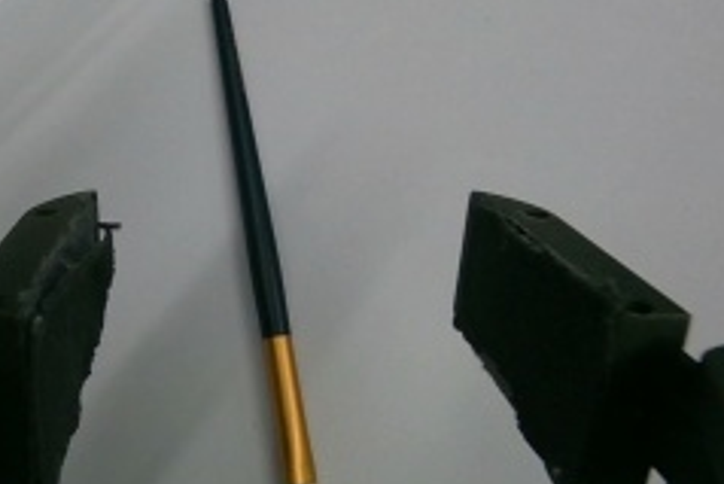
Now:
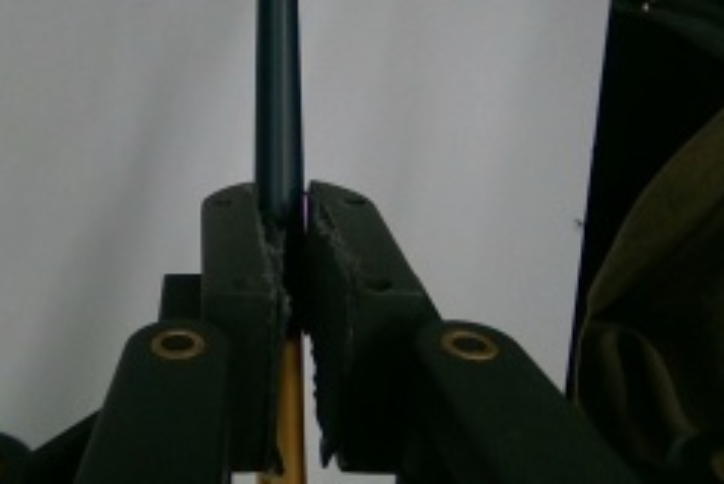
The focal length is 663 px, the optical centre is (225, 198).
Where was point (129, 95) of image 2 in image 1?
[498, 150]
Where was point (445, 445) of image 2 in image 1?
on the gripper
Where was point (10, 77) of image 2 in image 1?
[386, 89]
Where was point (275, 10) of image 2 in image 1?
moved
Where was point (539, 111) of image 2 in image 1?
out of view
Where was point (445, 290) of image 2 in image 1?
out of view
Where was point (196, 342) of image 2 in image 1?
on the gripper
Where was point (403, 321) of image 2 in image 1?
on the gripper
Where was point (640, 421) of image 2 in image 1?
out of view
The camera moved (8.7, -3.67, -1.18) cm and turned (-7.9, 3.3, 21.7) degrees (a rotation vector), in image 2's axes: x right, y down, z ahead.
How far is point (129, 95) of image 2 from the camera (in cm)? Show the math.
Match in image 1: (498, 150)
Lens distortion: small
Corrected for the turn = (498, 150) rotated by (7.9, -3.3, -21.7) degrees = (408, -32)
Parallax in x = 408 - 129 = 279 px
Pixels from centre = 408 - 225 = 183 px
Depth = (focal length * move right - pixels from centre * move ahead) / parallax = (663 * 8.7 - 183 * (-1.18)) / 279 = (5768.1 - (-215.94)) / 279 = 5984.04 / 279 = 21.4 cm
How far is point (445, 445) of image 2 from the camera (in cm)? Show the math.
Match in image 1: it moves with the camera, so can't triangulate
Depth by eye: about 6.0 cm
